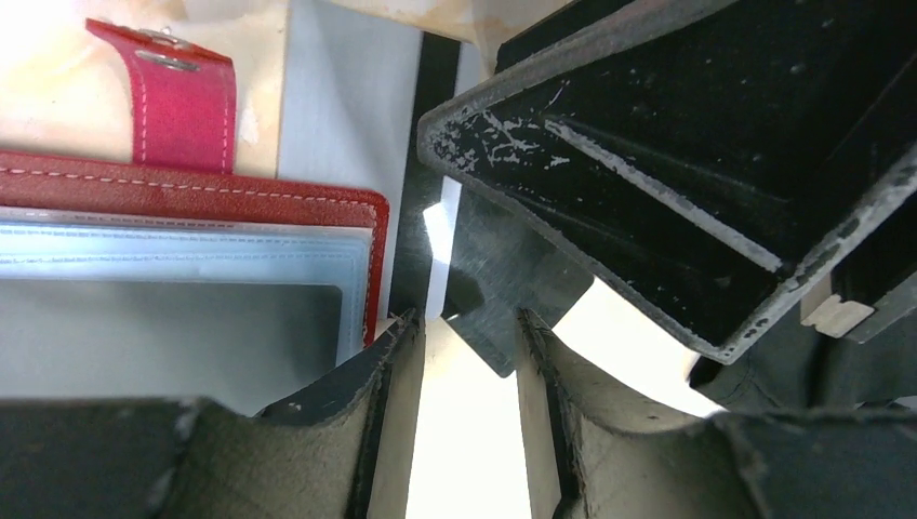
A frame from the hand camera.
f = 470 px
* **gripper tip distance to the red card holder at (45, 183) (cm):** 11.1
